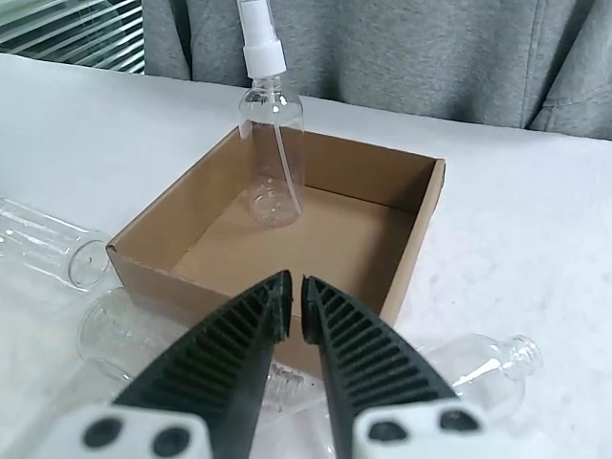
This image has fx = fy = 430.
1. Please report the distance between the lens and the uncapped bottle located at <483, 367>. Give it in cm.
23 centimetres
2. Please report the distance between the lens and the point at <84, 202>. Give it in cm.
34 centimetres
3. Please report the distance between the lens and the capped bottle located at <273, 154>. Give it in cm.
28 centimetres
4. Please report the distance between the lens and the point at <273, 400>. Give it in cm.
21 centimetres
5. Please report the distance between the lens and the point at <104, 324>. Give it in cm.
25 centimetres
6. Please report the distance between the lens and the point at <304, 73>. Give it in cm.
44 centimetres
